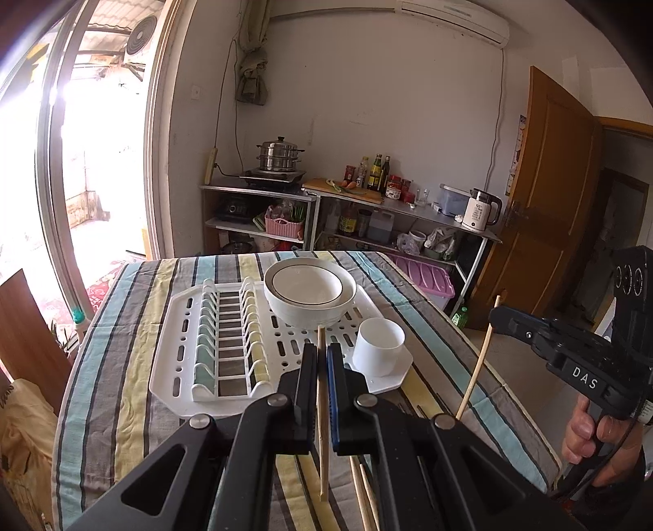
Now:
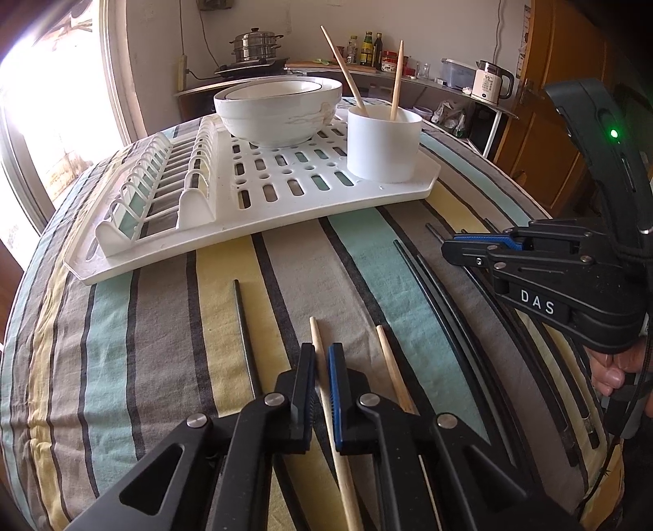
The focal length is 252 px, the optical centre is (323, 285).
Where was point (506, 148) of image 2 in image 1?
[489, 270]
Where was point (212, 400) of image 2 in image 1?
[283, 493]
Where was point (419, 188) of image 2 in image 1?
[395, 380]
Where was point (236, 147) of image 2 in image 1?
[274, 319]
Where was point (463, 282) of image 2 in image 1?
hidden
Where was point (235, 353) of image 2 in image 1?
[294, 473]
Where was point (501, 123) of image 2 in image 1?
[486, 249]
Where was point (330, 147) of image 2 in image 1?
[342, 335]
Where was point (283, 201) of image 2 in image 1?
hidden
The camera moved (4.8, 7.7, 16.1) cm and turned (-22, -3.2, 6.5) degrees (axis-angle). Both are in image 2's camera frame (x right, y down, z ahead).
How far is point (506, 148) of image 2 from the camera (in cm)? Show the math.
Match in image 1: (489, 270)
Lens distortion: too large to triangulate
Estimated depth: about 100.6 cm
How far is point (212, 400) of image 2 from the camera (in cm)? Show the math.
Match in image 1: (283, 493)
Lens distortion: too large to triangulate
Estimated depth: about 11.1 cm
